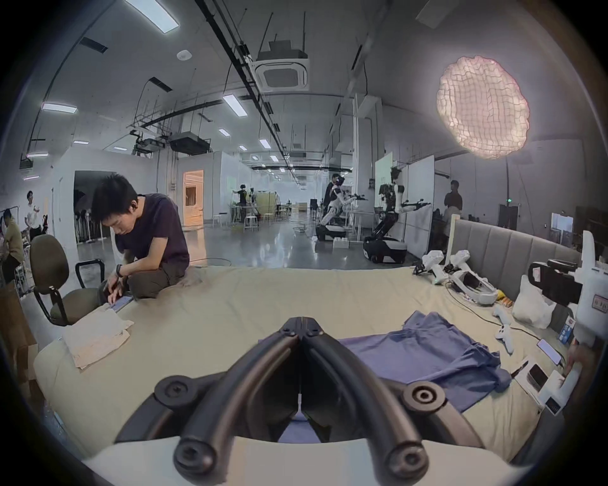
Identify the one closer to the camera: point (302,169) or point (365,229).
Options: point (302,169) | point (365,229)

point (365,229)

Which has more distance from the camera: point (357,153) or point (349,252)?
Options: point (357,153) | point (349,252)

point (357,153)

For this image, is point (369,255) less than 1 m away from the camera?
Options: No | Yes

No

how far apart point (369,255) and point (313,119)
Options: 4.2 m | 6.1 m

6.1 m

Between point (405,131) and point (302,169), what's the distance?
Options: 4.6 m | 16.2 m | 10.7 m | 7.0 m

4.6 m

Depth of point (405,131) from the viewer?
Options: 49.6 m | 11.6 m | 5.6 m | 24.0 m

5.6 m

